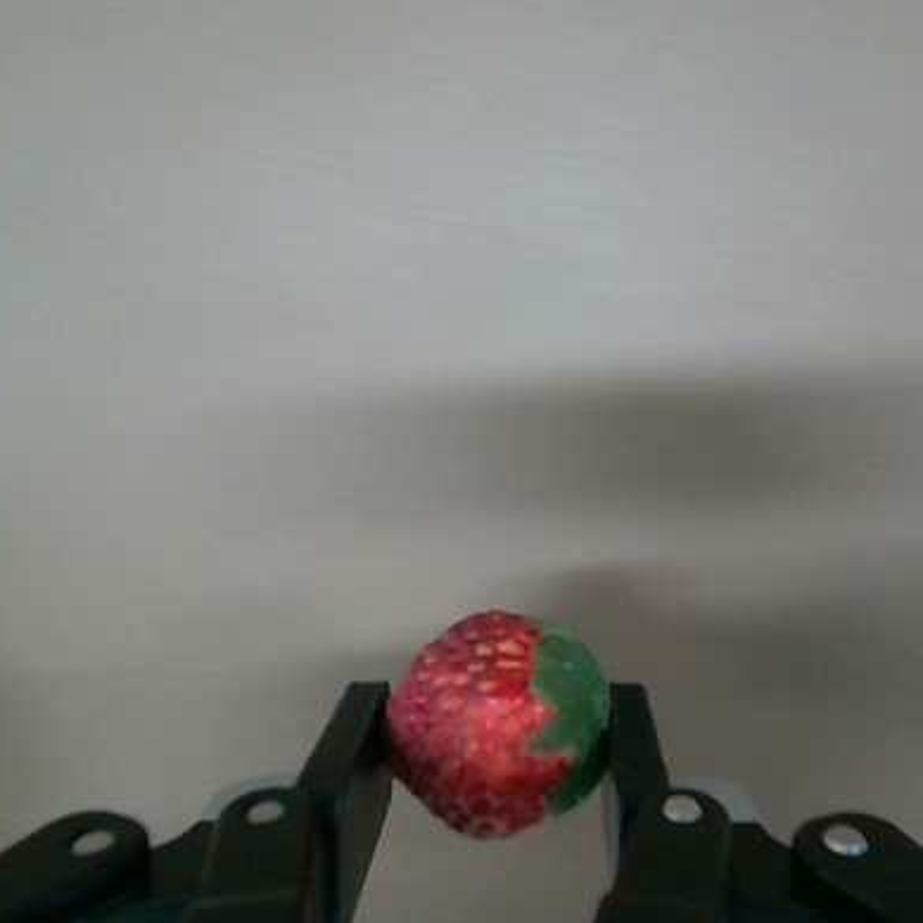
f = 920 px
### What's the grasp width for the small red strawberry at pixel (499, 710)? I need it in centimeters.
3.3

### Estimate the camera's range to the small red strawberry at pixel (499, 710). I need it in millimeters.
132

